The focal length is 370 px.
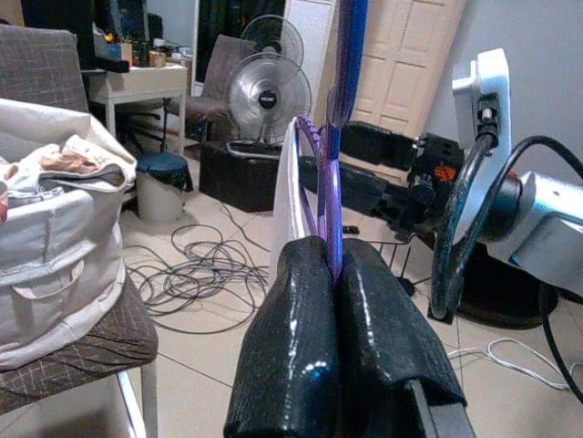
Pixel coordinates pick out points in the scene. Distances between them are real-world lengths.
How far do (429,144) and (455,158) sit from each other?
1.9 centimetres

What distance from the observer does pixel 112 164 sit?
58.1 centimetres

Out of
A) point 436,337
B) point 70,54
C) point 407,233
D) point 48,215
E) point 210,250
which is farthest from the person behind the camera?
point 210,250

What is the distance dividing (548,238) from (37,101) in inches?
38.54

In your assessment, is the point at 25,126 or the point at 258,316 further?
the point at 25,126

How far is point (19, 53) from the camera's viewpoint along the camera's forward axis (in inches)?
31.46

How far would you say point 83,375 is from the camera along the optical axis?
60.6 cm

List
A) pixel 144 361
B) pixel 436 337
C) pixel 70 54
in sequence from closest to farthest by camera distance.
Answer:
pixel 436 337
pixel 144 361
pixel 70 54

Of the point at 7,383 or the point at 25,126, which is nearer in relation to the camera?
the point at 7,383

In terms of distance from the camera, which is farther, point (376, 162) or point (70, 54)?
point (70, 54)

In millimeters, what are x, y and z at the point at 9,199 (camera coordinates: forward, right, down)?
(479, -374, -26)

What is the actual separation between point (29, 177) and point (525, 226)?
60.1cm

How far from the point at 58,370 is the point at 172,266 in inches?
37.15

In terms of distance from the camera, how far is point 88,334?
25.38 inches

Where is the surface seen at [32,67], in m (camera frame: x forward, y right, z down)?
(0.810, -0.582, -0.336)

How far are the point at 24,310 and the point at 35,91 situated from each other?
536mm

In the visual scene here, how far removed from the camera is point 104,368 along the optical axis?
0.63 meters

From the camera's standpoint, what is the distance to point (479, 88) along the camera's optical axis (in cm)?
18.6

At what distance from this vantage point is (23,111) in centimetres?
67.4

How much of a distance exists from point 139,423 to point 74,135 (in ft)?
2.33

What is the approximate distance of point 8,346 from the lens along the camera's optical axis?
551 millimetres

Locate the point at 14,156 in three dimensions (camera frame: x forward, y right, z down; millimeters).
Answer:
(705, -541, -121)

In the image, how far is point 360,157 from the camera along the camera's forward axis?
0.25 meters
